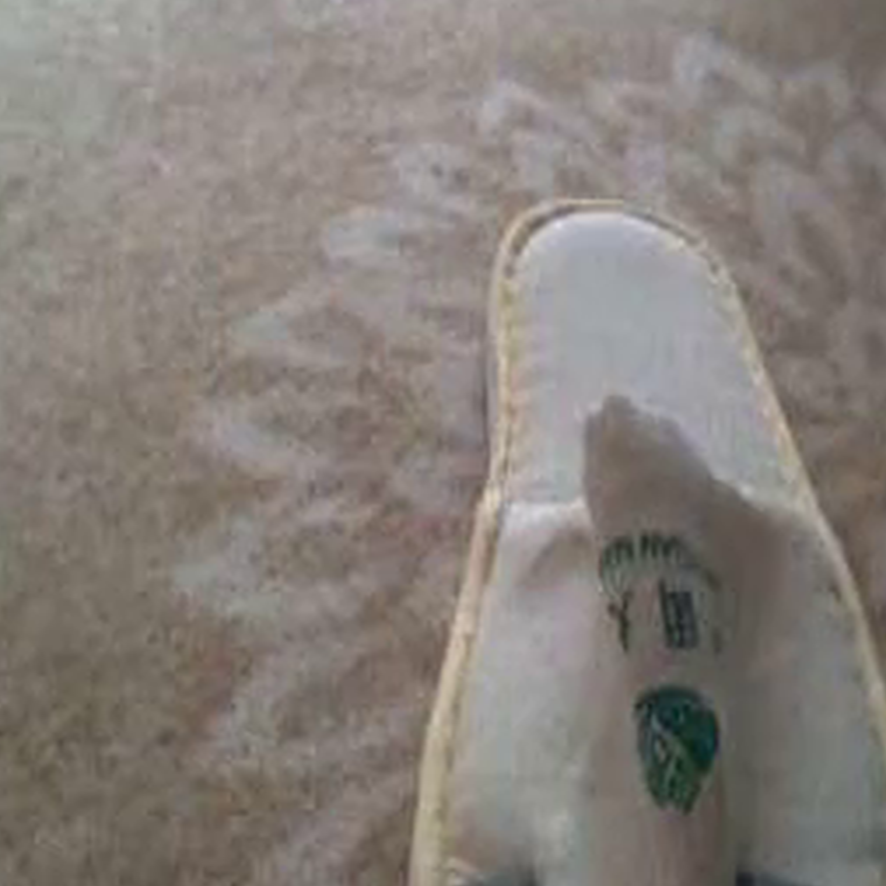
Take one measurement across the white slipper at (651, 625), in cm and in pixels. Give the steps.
Actual size ≈ 9.7 cm
Edge pixels: (453, 625), (866, 625)
Apparent size = 866 - 453 = 413 px
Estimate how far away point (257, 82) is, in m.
0.442
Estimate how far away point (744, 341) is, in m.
0.349
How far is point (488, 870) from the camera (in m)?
0.219
